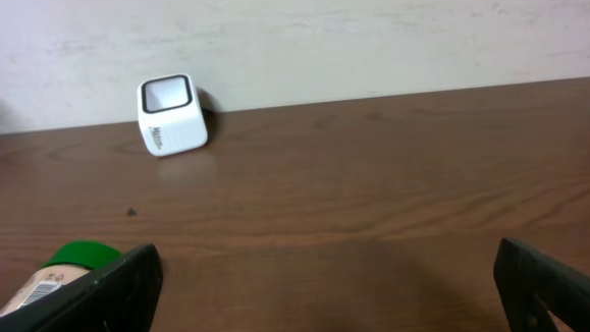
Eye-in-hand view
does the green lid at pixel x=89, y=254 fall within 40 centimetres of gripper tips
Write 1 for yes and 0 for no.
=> 1
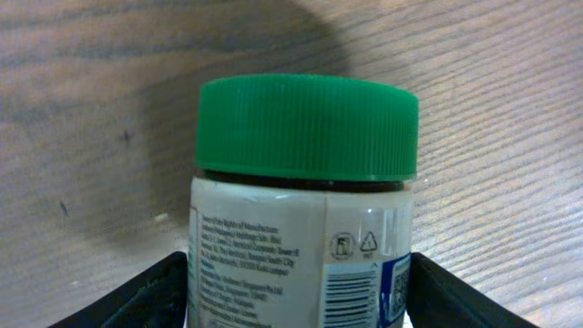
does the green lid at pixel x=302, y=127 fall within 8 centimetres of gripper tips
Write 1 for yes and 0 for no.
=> 1
